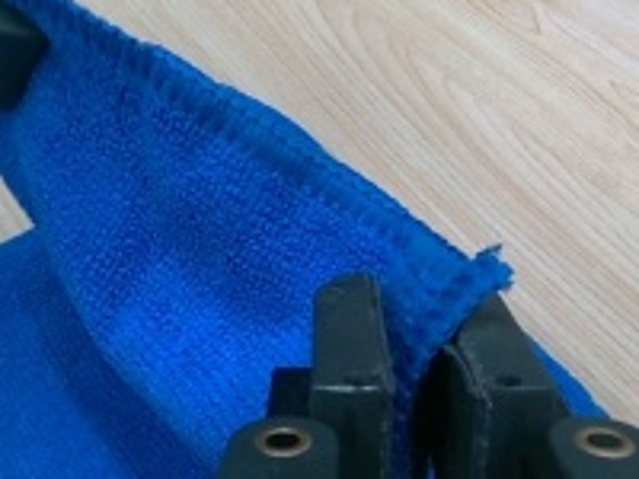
Q: distance between the spot at pixel (190,177) and the spot at pixel (161,327)? Give it in millimetres. Roughly is fine. Answer: 27
The spot at pixel (238,247) is how far from the spot at pixel (254,39)? Give it in millimetres. Roughly is fine. Answer: 190
How far away does the spot at pixel (254,39) sit from the point where this was shot? Give it in millimetres. Roughly is fine. Answer: 283
Which object has the greater depth, the spot at pixel (573,97) or the spot at pixel (161,327)? Answer: spot at pixel (573,97)
